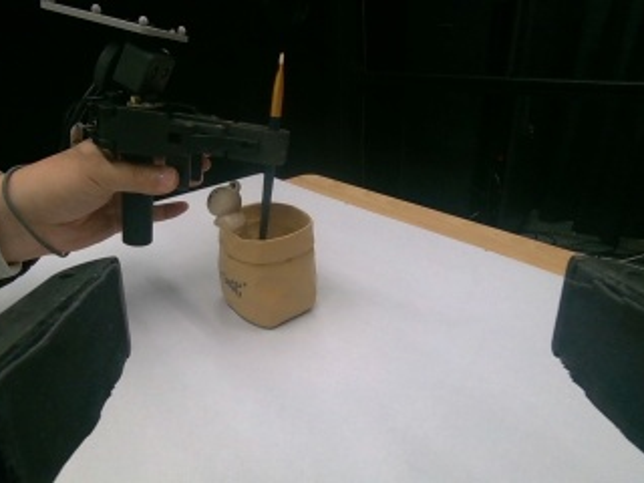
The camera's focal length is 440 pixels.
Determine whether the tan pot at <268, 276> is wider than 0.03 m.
yes
